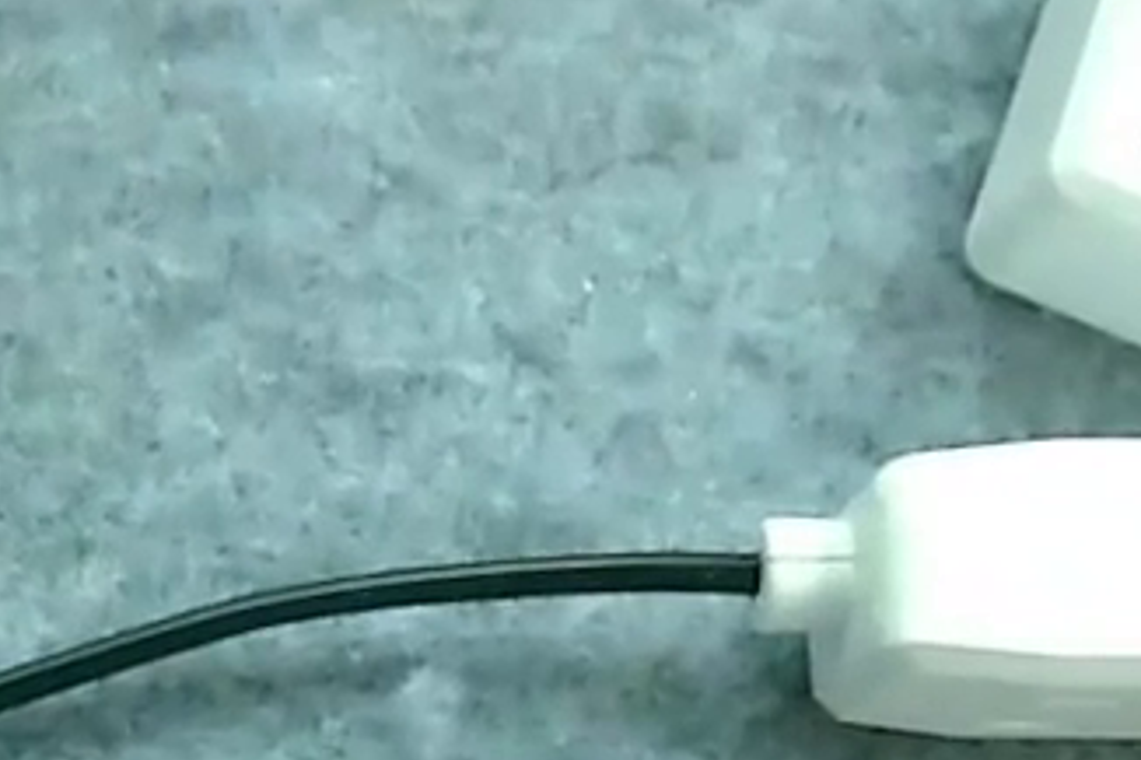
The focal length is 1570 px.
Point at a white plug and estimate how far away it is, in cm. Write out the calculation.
Pixel: (1125, 590)
Edges: (1099, 735), (1103, 438)
Size in pixels = sqrt((1103 - 1099)**2 + (735 - 438)**2) = 297 px
Real size ~ 2.6 cm
Depth = focal length * real size / size in pixels = 1570 * 2.6 / 297 = 13.7 cm
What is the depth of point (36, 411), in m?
0.154
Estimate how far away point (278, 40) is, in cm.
16.4
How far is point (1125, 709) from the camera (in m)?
0.135
